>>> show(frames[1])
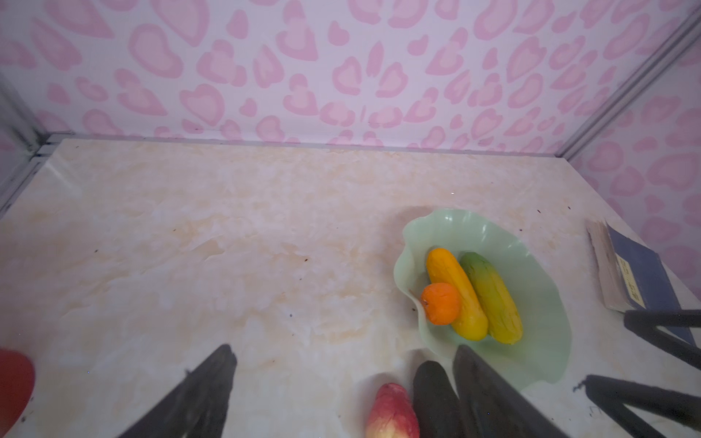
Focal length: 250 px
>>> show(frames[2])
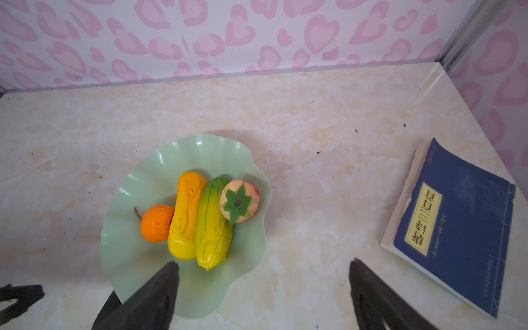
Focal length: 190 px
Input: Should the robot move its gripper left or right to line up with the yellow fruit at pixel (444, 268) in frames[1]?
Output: right
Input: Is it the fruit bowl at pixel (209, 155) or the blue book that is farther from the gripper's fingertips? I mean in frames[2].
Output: the blue book
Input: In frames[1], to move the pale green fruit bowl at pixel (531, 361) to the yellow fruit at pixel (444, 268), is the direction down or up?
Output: up
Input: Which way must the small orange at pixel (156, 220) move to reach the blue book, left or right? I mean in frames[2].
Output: right
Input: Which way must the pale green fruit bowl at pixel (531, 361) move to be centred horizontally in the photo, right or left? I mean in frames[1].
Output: left
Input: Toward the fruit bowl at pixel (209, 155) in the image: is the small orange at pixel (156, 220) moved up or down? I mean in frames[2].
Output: up
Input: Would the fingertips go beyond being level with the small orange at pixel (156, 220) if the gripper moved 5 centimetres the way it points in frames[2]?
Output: no
